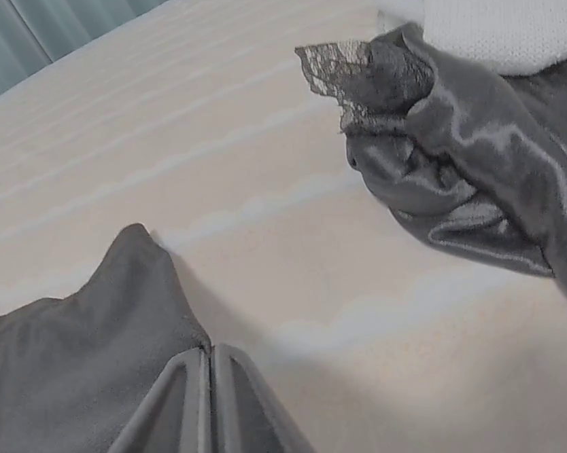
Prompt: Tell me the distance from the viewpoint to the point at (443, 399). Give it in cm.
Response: 10.9 cm

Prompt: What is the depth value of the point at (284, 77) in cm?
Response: 27.7 cm

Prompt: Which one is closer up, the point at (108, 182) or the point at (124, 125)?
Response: The point at (108, 182)

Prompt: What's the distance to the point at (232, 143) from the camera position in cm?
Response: 23.6 cm

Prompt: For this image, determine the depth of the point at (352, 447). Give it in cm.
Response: 10.7 cm

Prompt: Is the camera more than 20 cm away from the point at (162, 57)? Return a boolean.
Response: True

